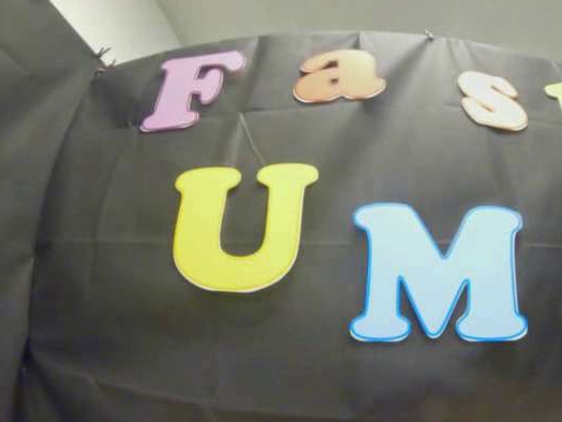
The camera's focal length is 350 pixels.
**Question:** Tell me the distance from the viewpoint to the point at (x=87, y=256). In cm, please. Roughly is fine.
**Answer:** About 84 centimetres

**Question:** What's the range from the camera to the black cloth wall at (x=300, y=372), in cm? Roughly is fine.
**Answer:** About 62 centimetres

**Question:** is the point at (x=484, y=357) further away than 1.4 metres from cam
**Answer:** Nope

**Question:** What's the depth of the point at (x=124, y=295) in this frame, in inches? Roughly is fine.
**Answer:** About 30 inches

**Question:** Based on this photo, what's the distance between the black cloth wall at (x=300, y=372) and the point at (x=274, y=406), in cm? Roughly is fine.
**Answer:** About 11 centimetres

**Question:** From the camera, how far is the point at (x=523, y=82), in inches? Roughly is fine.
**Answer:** About 32 inches

